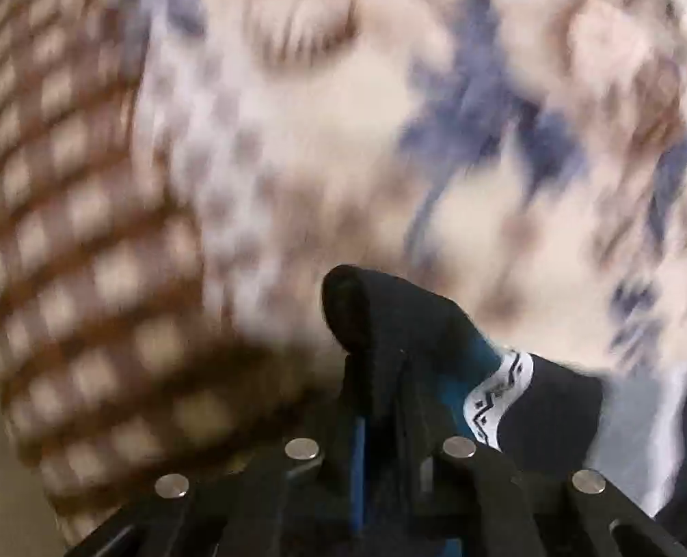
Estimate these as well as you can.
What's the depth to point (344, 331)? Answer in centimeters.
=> 11 centimeters
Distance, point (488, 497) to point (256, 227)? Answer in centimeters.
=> 11 centimeters
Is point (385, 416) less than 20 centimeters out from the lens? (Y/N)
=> Y
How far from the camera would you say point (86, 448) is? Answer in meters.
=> 0.12 meters
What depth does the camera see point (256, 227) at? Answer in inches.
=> 5 inches
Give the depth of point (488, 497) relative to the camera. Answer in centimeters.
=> 6 centimeters
